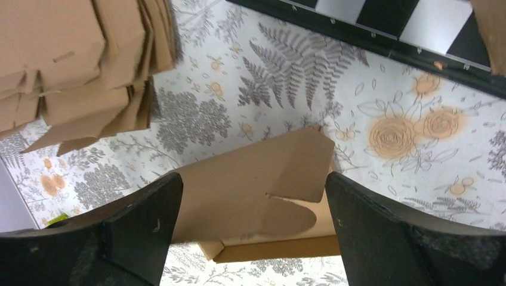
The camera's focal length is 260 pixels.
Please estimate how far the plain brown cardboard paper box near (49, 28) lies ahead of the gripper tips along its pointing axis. about 25.6 centimeters
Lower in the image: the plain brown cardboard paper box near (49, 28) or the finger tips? the finger tips
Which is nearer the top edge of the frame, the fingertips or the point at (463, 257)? the fingertips
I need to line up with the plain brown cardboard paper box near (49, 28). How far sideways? left by 27.3 centimeters
